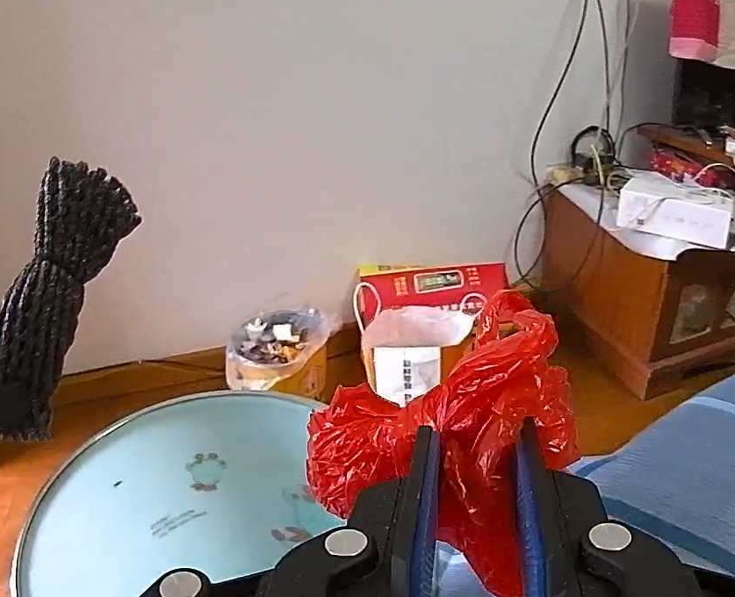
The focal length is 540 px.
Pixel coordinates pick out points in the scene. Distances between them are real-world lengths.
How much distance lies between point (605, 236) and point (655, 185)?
0.176m

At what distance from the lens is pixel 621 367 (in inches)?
47.47

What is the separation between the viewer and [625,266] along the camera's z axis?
1.112m

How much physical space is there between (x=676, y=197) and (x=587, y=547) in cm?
108.4

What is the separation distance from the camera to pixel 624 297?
1143 mm

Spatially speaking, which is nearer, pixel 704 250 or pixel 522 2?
pixel 704 250

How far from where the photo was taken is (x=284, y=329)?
3.984 ft

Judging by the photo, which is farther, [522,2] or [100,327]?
[100,327]

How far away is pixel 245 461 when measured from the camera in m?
0.346

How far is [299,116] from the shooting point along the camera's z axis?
1.181 metres

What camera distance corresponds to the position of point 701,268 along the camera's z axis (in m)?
1.018

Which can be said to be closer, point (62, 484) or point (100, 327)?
point (62, 484)

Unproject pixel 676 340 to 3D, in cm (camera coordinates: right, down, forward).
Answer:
(70.6, 9.7, 110.1)

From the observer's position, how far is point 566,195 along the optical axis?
128.4 cm

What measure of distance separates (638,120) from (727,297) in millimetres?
586

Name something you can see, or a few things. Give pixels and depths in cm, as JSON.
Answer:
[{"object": "knotted red plastic bag", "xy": [458, 429], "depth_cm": 11.6}, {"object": "red box", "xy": [432, 289], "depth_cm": 120.6}, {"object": "cluttered cabinet", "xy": [722, 272], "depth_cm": 104.4}]

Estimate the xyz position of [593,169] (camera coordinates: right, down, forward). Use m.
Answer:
(0.573, -0.340, 1.285)

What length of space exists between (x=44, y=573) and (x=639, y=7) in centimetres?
163.9
